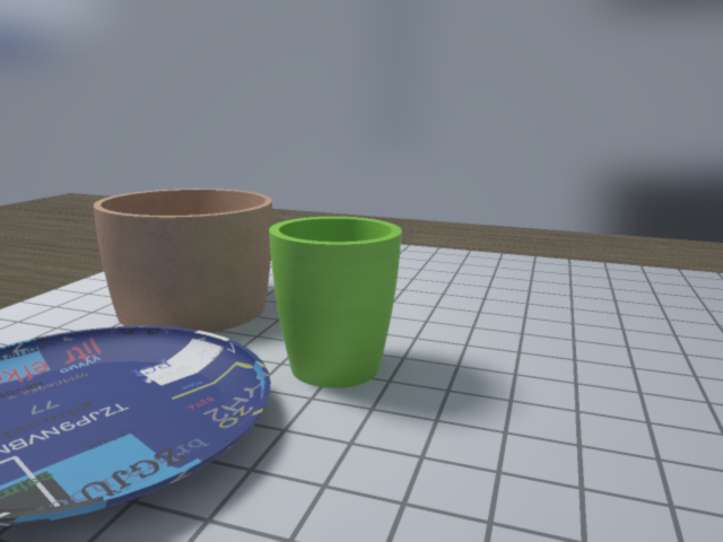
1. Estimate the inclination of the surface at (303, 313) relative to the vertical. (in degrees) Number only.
7
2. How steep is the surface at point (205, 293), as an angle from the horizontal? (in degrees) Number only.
83
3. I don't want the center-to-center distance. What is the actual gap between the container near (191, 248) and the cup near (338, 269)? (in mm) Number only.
43
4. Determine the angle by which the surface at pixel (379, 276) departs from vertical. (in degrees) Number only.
4
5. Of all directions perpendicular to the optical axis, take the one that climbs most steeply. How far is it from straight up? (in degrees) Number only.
16
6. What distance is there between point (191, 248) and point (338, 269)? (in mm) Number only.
102
